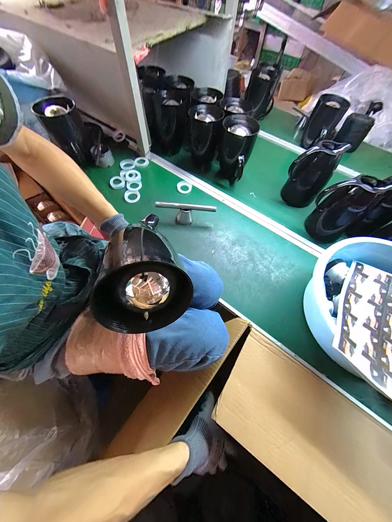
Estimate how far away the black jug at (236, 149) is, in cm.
67.2
